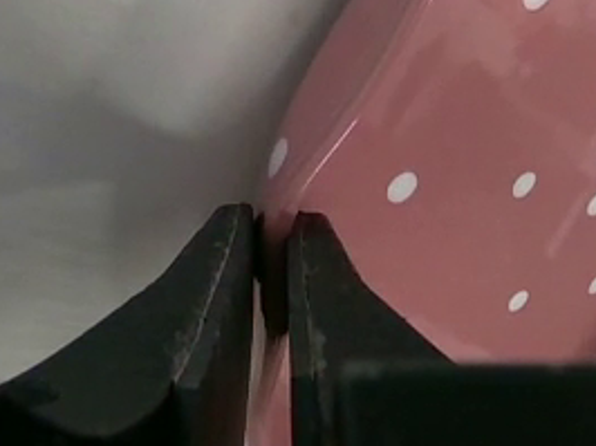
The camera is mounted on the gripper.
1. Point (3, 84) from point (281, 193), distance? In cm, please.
Approximately 4.6 cm.
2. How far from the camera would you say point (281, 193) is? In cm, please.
The depth is 14.2 cm.
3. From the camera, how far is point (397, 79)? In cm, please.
Close to 15.1 cm.
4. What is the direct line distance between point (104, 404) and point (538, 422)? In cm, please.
Close to 4.5 cm.
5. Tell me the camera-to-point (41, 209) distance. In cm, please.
14.7 cm or so.
